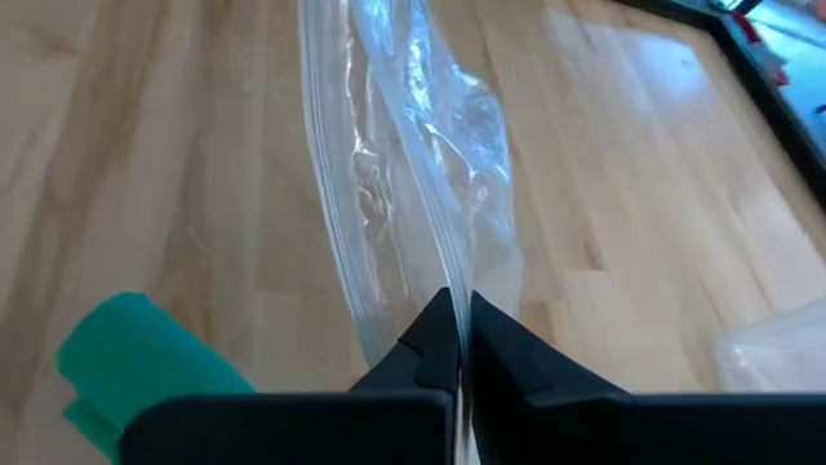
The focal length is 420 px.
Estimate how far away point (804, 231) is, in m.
0.395
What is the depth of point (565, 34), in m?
0.411
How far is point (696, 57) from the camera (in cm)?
49.6
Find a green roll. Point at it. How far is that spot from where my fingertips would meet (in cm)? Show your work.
Where the fingertips would meet: at (461, 305), depth: about 10.9 cm
Green roll: at (136, 362), depth: about 14.1 cm
Forward = object depth - fingertip depth = 14.1 - 10.9 = 3.2 cm
Right of the fingertips: about -10.8 cm
Down from the fingertips: about 2.5 cm
Distance = sqrt(forward^2 + right^2 + down^2) = sqrt(3.2^2 + (-10.8)^2 + 2.5^2) = 11.5 cm
